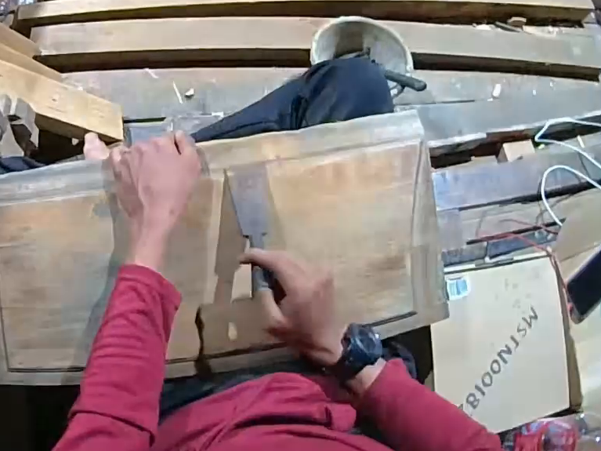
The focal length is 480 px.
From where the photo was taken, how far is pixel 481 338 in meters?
0.684

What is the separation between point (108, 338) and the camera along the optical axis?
444mm

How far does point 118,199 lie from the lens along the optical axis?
1.741 ft

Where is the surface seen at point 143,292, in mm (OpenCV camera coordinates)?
(-156, 71, 470)

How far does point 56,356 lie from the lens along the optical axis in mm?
506

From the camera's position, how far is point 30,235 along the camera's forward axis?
0.519 m

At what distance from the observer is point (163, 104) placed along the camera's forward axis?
1.418 metres

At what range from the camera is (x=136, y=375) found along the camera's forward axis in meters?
0.434

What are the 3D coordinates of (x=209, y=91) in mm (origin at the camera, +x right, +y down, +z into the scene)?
(-282, -418, 1446)

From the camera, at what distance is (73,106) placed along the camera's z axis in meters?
1.129

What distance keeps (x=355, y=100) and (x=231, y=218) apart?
24.2 centimetres

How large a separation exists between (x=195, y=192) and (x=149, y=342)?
0.181 m

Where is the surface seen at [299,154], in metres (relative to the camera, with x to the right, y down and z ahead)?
(-0.001, -0.088, 0.593)

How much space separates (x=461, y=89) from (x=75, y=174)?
4.697ft

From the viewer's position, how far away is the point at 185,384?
20.62 inches
